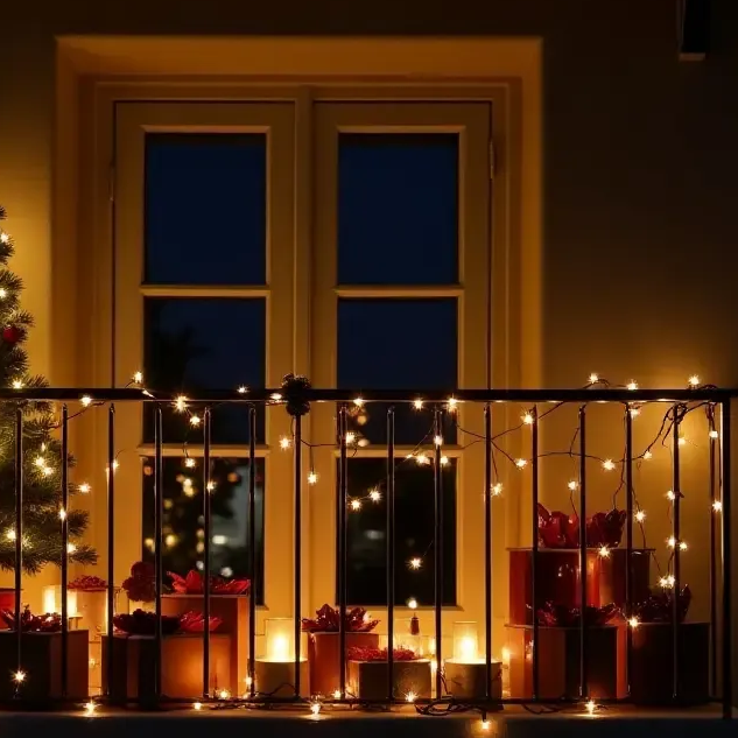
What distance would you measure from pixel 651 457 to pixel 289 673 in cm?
128

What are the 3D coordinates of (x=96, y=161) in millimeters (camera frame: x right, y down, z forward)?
(-849, -647, 5003)

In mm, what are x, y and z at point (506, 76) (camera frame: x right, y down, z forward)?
(427, -911, 5060)

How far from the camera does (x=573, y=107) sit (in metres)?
4.83

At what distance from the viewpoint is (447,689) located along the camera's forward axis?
420 cm

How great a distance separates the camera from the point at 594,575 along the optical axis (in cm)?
436

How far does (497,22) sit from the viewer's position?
4851 mm

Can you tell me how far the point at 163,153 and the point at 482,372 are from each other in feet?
3.98

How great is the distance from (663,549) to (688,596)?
1.44ft

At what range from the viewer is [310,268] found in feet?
16.4

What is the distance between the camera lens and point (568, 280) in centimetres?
477

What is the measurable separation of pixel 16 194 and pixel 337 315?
3.44ft

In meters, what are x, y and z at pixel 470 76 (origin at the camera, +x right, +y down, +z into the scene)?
(0.32, -0.91, 5.07)

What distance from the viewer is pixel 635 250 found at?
4790 mm

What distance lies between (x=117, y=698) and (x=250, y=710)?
34 cm

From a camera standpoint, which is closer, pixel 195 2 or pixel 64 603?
pixel 64 603

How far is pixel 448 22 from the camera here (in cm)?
484

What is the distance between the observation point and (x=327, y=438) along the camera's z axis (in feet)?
16.2

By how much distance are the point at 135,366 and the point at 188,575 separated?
33.3 inches

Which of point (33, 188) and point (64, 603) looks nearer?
point (64, 603)
